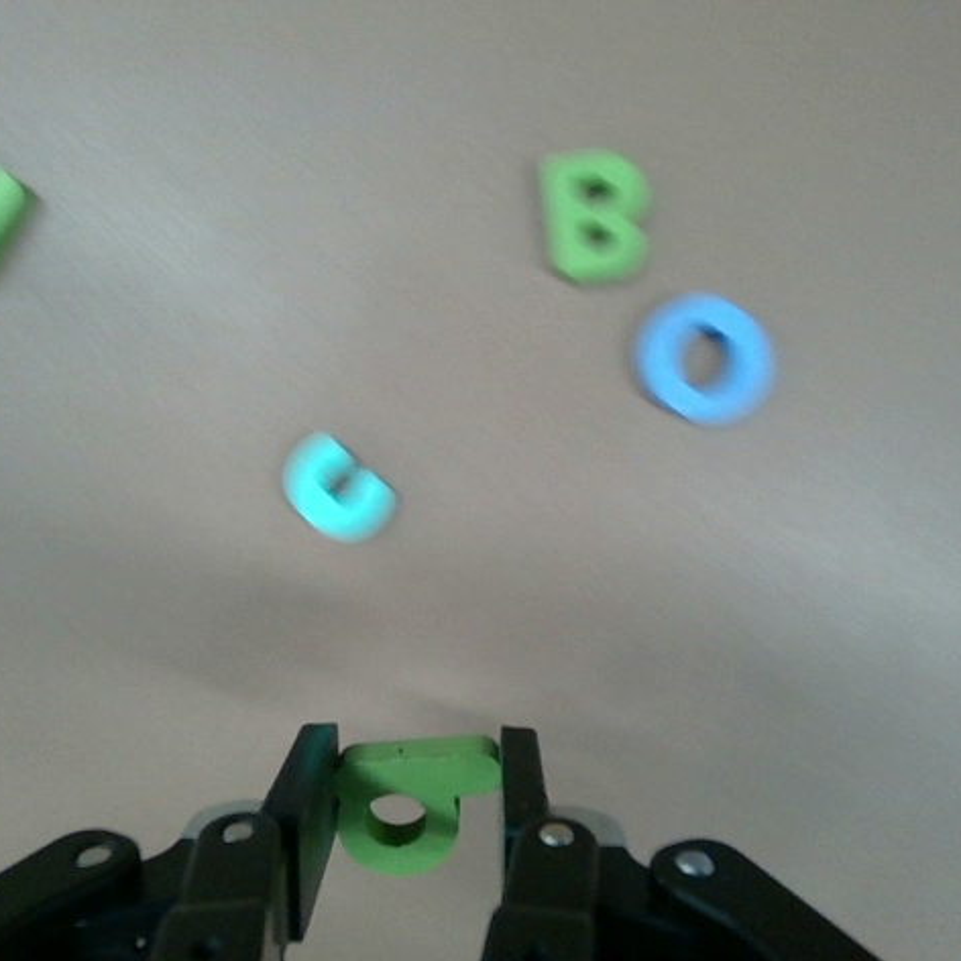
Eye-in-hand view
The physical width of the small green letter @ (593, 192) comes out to 2.7 cm.
